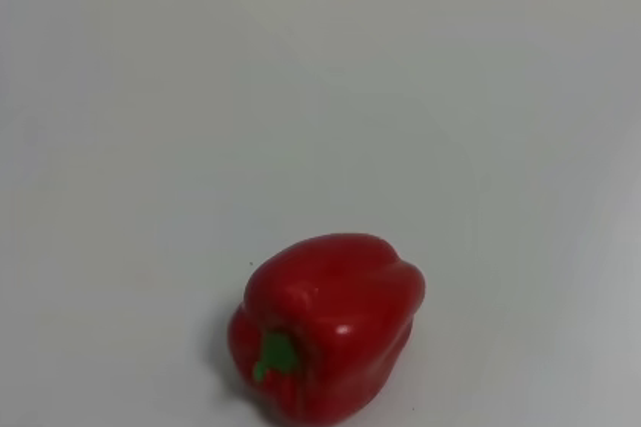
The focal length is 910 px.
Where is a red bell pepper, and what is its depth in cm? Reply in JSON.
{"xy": [322, 324], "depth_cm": 36.7}
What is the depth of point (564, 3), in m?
0.644
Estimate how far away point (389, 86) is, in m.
0.569
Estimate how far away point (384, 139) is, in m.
0.537
